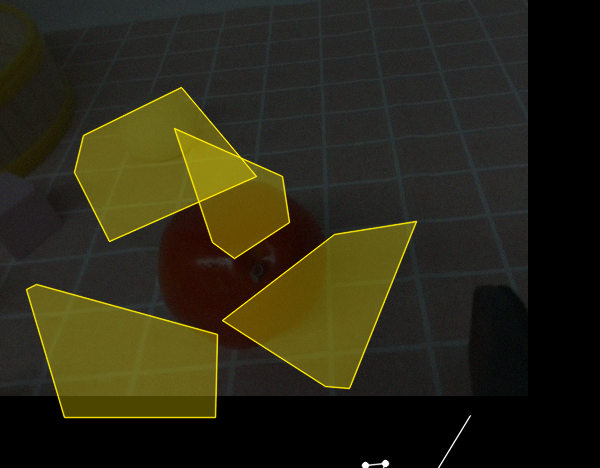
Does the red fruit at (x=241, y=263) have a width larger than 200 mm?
No

